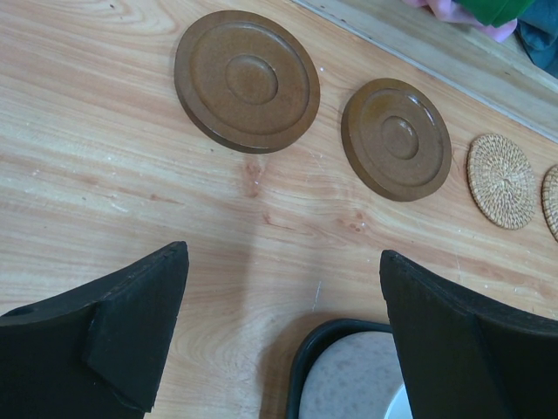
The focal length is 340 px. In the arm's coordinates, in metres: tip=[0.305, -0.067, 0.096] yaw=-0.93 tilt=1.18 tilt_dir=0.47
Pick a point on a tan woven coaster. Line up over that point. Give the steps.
Tan woven coaster: at (502, 187)
Where the gripper would land: (235, 272)
Error right in the image ~ 0.261 m
Error up in the image ~ 0.097 m
Image right, in the arm's axes = (cos(yaw), sin(yaw)) = (cos(-0.93), sin(-0.93)) = (0.598, -0.802)
Image up, in the arm's axes = (-sin(yaw), cos(yaw)) = (0.802, 0.598)
Move = error right * image right + error up * image up = 0.261 * (0.598, -0.802) + 0.097 * (0.802, 0.598) = (0.234, -0.151) m
Target = tip + move = (0.305, -0.067) + (0.234, -0.151) = (0.539, -0.218) m
Length of the move = sqrt(0.234**2 + (-0.151)**2) = 0.278 m
Already lined up (within 0.02 m)? 0.278 >= 0.02, so no
